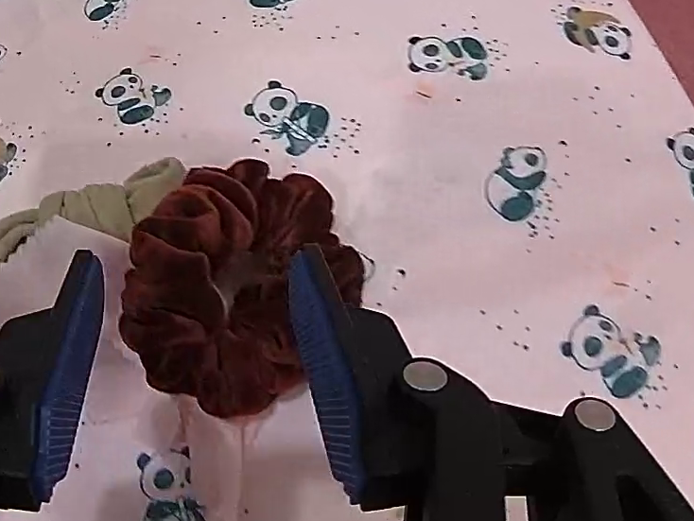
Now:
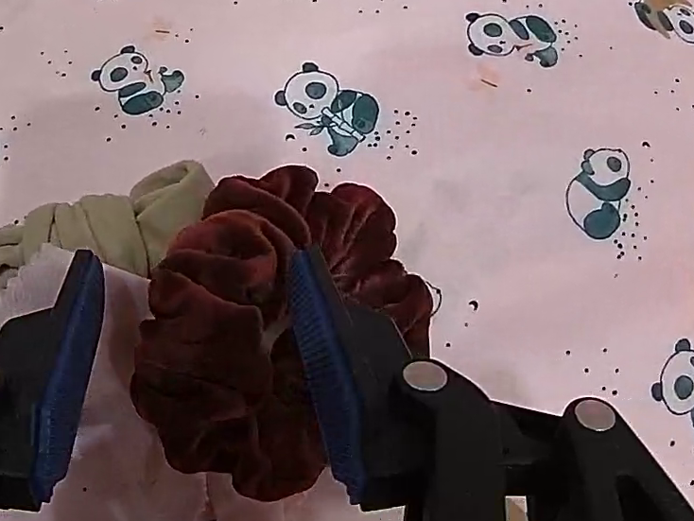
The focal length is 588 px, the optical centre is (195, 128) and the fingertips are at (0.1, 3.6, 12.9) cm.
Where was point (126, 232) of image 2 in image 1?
[119, 211]
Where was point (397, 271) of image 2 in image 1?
[333, 242]
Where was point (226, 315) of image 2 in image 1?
[181, 261]
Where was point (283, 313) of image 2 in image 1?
[232, 267]
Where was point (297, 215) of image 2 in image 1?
[248, 193]
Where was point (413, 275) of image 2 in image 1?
[347, 246]
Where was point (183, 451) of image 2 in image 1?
[155, 368]
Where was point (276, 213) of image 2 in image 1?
[228, 189]
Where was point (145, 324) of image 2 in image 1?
[127, 274]
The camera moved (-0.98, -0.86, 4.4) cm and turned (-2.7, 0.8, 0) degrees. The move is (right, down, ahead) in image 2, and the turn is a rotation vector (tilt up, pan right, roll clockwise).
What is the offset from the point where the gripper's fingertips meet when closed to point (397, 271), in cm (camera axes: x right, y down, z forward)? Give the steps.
In image 1: (333, 242)
Lens distortion: too large to triangulate
Estimated depth ≈ 13.7 cm
Right of the camera ≈ 5.0 cm
Down from the camera ≈ 3.6 cm
From the fingertips = (right, down, depth) − fingertips = (5.0, 3.6, 13.7) − (0.1, 3.6, 12.9) = (4.9, 0.0, 0.8) cm
Is that point where the fingertips would close? maybe
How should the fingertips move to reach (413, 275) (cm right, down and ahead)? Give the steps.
In image 1: (347, 246)
Lens distortion: too large to triangulate
Estimated depth ≈ 13.7 cm
Right of the camera ≈ 5.5 cm
Down from the camera ≈ 3.7 cm
From the fingertips = (right, down, depth) − fingertips = (5.5, 3.7, 13.7) − (0.1, 3.6, 12.9) = (5.4, 0.1, 0.8) cm
Is that point where the fingertips would close? no
